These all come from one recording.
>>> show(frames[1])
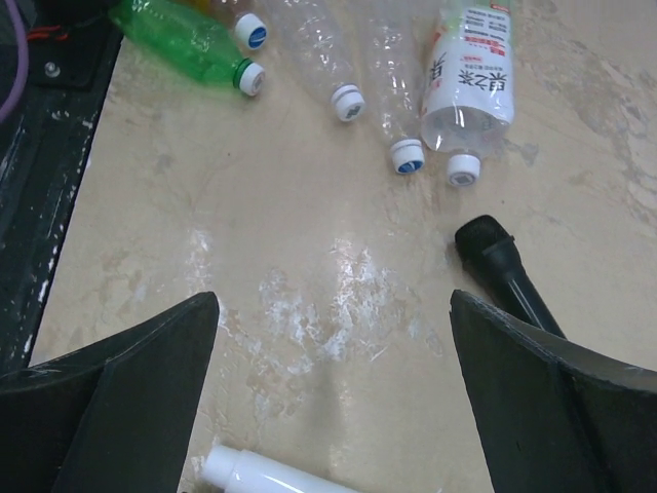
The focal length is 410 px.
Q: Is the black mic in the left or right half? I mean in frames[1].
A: right
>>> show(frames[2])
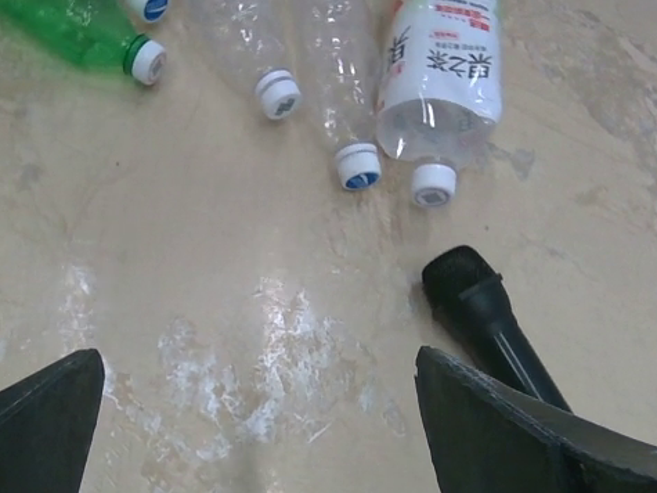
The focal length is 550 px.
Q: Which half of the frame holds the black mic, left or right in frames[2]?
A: right
